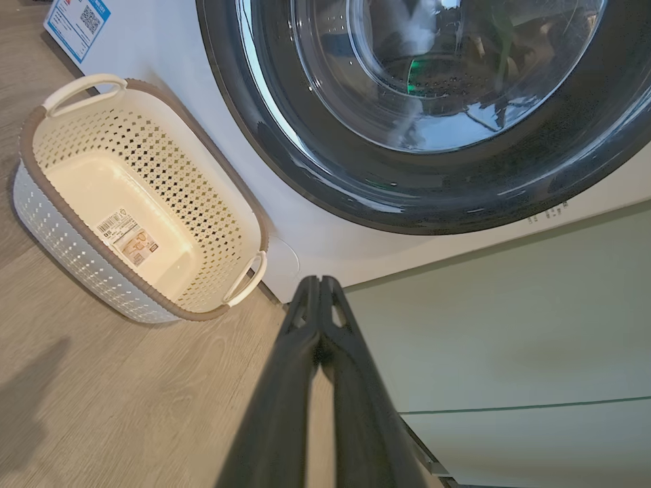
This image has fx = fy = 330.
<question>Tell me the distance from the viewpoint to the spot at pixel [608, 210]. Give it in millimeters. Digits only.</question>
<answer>368</answer>
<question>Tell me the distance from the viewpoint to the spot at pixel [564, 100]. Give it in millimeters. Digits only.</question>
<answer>320</answer>
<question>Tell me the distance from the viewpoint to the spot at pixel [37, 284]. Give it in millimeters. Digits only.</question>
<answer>374</answer>
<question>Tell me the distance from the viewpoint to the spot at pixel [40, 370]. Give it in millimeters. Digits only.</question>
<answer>353</answer>
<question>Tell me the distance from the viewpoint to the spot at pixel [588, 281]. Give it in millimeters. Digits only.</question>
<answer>434</answer>
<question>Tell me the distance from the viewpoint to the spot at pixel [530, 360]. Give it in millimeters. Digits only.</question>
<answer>560</answer>
